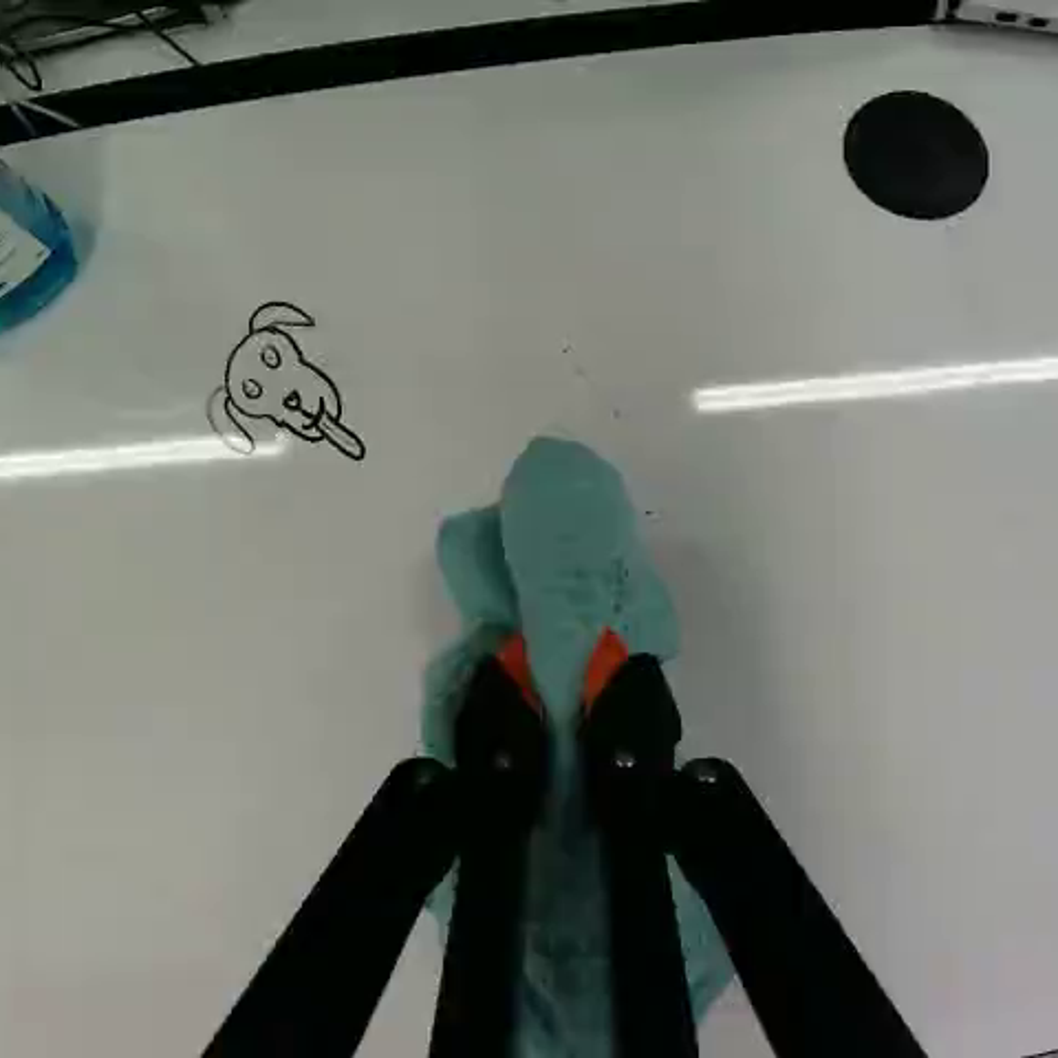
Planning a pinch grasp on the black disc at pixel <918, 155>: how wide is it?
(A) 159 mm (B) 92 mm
(B) 92 mm

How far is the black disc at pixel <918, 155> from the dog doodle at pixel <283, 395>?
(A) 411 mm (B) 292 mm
(A) 411 mm

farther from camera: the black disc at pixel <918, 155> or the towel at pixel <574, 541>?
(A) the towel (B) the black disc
(B) the black disc

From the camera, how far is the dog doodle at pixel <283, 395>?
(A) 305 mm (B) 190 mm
(A) 305 mm

